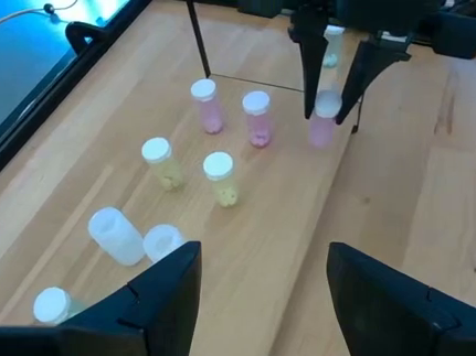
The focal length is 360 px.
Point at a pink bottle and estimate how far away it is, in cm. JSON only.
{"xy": [202, 89], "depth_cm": 37.2}
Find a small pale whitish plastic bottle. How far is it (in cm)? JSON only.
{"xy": [156, 150], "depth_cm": 33.7}
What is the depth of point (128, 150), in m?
0.485
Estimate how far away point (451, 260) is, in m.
0.352
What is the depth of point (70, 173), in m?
0.478
